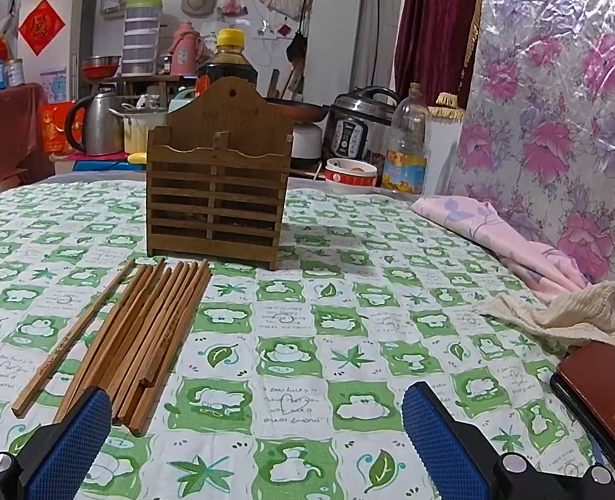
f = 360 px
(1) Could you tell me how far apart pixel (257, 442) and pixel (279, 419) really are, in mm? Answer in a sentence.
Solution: It's about 22 mm.
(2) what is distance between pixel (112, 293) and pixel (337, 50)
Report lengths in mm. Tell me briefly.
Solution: Looks like 2303 mm.
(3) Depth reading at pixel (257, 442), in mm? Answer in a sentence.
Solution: It's roughly 162 mm from the lens.
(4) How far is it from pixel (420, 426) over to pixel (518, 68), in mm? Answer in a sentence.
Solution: I get 697 mm.
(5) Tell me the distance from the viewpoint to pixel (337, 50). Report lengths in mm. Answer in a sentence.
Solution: The depth is 2093 mm.
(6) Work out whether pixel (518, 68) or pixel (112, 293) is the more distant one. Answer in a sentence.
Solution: Pixel (518, 68) sits farther back.
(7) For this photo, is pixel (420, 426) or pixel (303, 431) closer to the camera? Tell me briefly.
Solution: Pixel (420, 426), it seems.
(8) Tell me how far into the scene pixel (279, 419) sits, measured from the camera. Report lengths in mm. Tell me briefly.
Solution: Depth: 180 mm.
